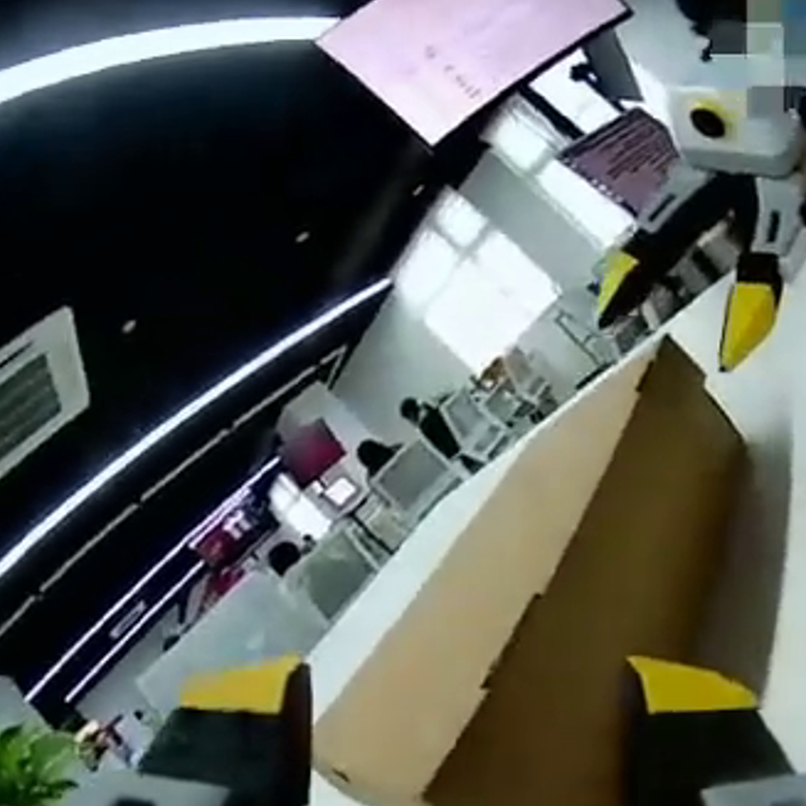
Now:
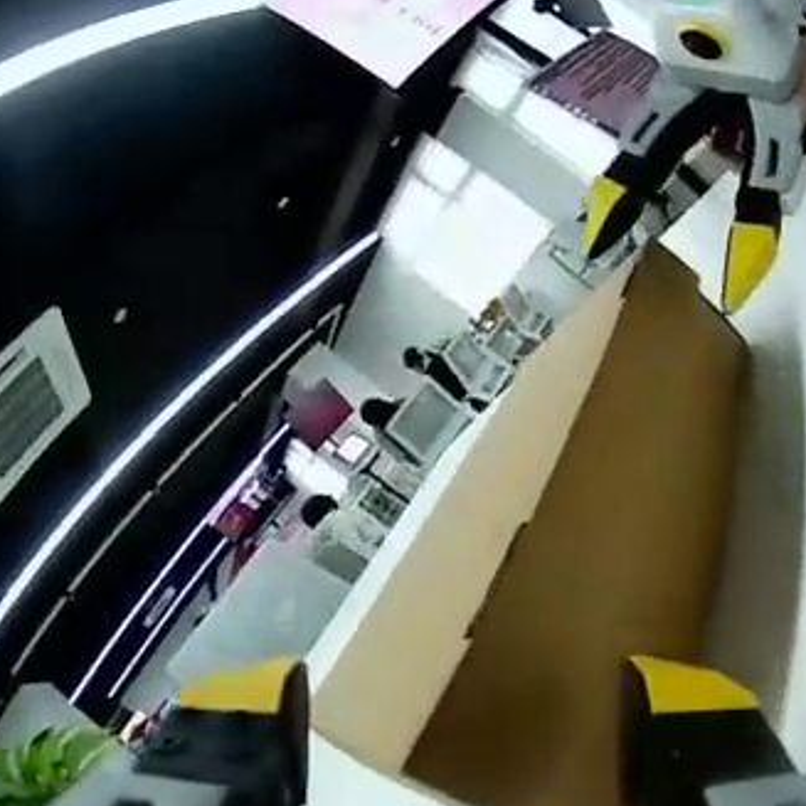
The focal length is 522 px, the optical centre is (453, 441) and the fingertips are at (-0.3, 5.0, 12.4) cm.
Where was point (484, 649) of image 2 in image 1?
[497, 697]
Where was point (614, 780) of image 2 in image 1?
[612, 787]
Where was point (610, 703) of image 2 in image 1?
[608, 723]
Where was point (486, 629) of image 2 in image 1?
[498, 683]
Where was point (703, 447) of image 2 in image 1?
[694, 539]
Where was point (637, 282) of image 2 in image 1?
[648, 380]
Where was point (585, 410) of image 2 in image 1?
[597, 495]
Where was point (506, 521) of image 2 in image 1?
[520, 588]
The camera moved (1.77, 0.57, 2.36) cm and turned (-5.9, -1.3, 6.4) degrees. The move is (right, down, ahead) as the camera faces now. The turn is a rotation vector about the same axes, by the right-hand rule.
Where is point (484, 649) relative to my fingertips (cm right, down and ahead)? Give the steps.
In image 1: (497, 697)
Lens distortion: too large to triangulate
Depth by eye: about 13.2 cm
Right of the camera: about 0.8 cm
Down from the camera: about 5.6 cm
From the fingertips = (right, down, depth) - fingertips = (0.8, 5.6, 13.2) - (-0.3, 5.0, 12.4) = (1.1, 0.6, 0.8) cm
Between the fingers? maybe
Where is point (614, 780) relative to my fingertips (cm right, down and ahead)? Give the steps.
In image 1: (612, 787)
Lens distortion: too large to triangulate
Depth by eye: about 13.4 cm
Right of the camera: about 5.1 cm
Down from the camera: about 10.7 cm
From the fingertips = (right, down, depth) - fingertips = (5.1, 10.7, 13.4) - (-0.3, 5.0, 12.4) = (5.4, 5.7, 1.0) cm
Between the fingers? no
